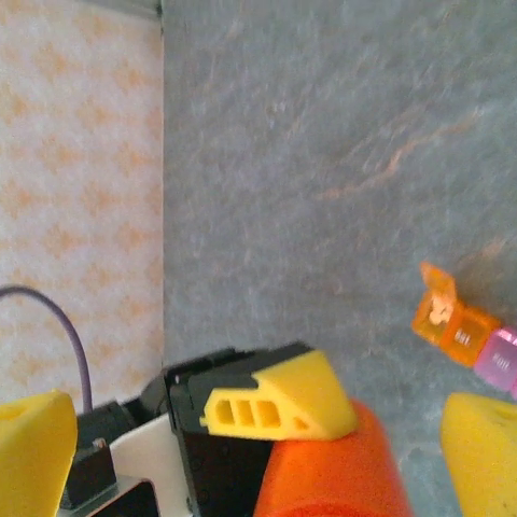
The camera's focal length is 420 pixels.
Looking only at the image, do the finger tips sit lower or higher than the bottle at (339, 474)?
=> higher
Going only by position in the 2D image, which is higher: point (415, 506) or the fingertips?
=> the fingertips
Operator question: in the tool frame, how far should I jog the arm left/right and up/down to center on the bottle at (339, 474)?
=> 0.9 inches to the right, 1.6 inches down
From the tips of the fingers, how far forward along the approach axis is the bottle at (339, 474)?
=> 0.6 inches
